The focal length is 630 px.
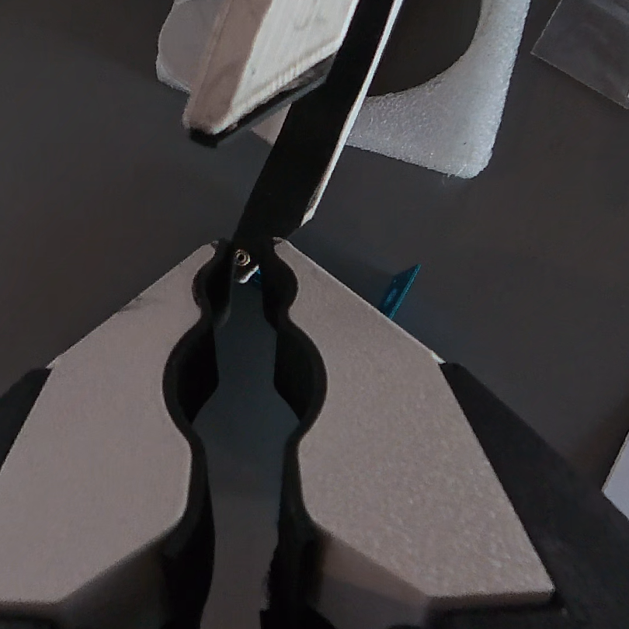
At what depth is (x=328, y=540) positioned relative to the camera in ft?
0.233

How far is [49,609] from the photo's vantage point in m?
0.062

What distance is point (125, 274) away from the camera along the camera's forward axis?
0.667ft

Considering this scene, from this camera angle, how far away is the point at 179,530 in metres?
0.071

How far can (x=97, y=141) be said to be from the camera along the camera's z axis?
20.5 cm

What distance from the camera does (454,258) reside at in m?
0.223

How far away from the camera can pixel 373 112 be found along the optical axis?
0.211m
